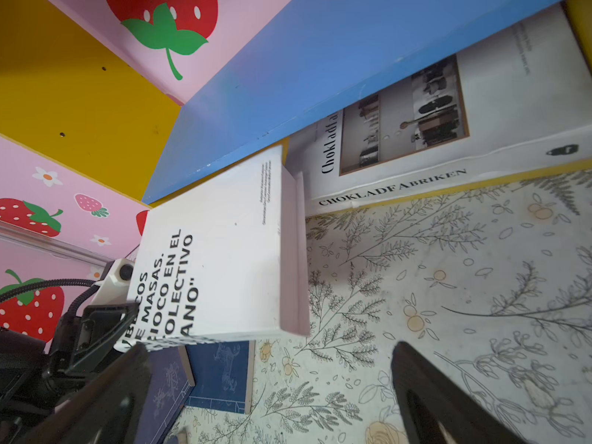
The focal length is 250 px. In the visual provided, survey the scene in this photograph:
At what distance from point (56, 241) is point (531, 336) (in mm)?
1092

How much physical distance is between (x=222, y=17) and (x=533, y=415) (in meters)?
0.548

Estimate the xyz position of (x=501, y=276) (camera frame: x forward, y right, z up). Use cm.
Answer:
(20.3, 15.1, -3.8)

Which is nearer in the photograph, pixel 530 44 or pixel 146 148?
pixel 530 44

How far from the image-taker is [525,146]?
0.187m

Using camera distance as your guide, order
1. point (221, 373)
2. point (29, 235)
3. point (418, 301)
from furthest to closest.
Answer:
point (29, 235) → point (221, 373) → point (418, 301)

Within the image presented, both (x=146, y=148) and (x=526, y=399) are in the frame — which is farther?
(x=146, y=148)

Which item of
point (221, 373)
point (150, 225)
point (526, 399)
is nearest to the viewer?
point (526, 399)

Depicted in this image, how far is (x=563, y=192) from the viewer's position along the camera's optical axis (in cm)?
20.3

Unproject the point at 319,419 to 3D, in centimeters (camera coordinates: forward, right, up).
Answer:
(23.6, 2.0, -17.0)

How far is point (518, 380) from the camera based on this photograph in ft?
0.579

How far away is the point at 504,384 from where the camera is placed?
179 millimetres

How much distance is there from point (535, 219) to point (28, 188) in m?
0.965

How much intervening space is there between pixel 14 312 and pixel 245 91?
884 millimetres

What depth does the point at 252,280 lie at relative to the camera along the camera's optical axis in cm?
18.2

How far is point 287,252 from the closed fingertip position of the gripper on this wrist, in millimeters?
97

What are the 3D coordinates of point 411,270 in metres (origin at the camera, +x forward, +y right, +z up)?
(0.243, 0.105, -0.042)

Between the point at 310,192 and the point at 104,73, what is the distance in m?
0.387

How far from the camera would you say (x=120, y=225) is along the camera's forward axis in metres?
0.740

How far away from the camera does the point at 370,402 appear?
218 mm

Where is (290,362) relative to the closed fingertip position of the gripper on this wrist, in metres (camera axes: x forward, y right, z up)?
(0.181, 0.004, -0.094)

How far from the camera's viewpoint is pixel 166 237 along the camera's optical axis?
26.7cm

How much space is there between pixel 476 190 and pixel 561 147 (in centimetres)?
6.1

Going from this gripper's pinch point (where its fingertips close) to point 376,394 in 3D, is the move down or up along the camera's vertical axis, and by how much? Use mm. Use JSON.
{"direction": "down", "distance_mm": 86}

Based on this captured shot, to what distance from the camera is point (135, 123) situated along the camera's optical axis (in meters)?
0.397

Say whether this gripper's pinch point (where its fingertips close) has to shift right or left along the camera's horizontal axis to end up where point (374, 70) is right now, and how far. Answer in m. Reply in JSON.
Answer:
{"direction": "right", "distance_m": 0.059}

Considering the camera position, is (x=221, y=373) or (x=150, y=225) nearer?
(x=150, y=225)
